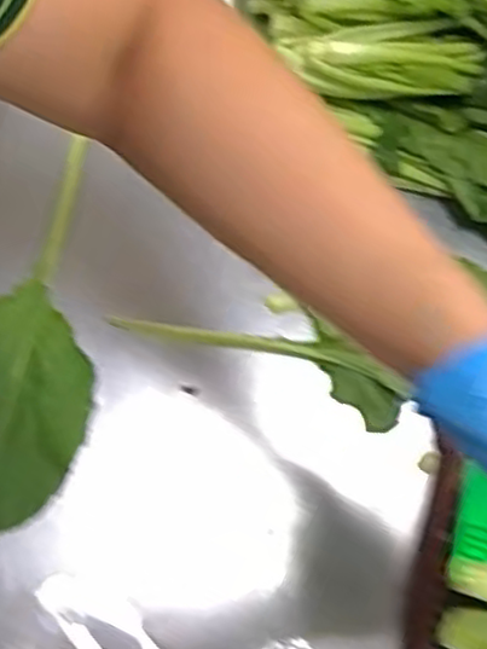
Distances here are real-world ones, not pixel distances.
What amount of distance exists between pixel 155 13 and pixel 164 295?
1.095 feet

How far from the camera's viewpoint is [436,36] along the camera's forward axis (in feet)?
1.975

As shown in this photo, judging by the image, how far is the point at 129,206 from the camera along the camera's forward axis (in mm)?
631

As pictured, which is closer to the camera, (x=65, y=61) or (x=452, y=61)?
(x=65, y=61)

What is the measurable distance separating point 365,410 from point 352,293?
32.4cm

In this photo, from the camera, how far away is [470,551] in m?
0.550

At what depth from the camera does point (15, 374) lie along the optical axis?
0.589 meters

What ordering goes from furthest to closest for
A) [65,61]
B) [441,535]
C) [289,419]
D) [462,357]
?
[289,419] → [441,535] → [65,61] → [462,357]

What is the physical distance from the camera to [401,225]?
0.297 m

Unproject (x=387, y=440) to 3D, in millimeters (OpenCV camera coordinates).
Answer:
(113, 91, 617)

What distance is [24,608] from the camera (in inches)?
21.92

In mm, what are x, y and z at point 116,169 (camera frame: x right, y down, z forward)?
(-102, -123, 628)

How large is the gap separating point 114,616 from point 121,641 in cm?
1.8

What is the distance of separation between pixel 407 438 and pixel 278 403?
0.104 metres

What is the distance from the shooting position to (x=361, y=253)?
0.295 m

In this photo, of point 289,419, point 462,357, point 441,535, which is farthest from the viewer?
point 289,419

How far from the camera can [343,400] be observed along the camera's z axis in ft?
2.022

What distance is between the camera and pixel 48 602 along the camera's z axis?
1.839 feet

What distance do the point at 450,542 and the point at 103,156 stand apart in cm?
39.7

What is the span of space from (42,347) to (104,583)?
0.184m

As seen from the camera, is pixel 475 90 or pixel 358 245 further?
pixel 475 90

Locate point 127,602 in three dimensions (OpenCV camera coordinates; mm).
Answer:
(-86, 207, 568)

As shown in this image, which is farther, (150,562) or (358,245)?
(150,562)
